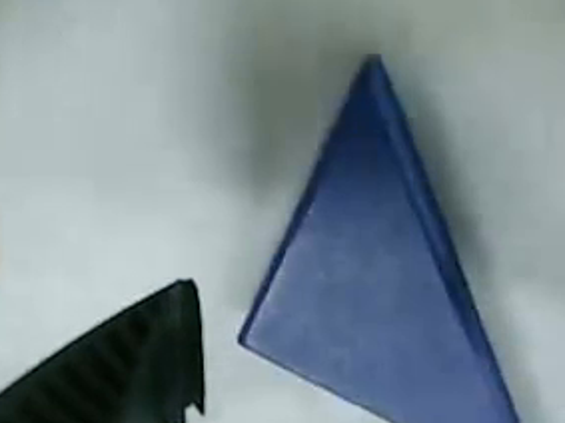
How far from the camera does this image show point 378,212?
144 millimetres

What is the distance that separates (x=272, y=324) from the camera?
0.514 feet

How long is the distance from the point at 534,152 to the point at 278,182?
3.9 centimetres

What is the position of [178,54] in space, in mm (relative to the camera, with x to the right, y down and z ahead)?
(-16, -24, 138)

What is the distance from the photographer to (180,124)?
0.144 metres

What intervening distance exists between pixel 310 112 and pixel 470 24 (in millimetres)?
27

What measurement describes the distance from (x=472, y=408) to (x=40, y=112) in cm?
8.8

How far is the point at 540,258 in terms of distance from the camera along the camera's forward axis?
15.0 centimetres

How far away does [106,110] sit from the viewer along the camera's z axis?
143 mm

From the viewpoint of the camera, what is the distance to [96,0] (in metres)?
0.135

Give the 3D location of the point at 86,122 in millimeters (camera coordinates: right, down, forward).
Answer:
(-32, -14, 145)

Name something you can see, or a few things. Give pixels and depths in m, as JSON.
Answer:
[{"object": "dark blue triangle", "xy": [384, 282], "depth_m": 0.150}]

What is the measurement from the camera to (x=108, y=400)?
0.340ft

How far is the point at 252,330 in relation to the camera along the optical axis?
0.158m

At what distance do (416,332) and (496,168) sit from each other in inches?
1.22
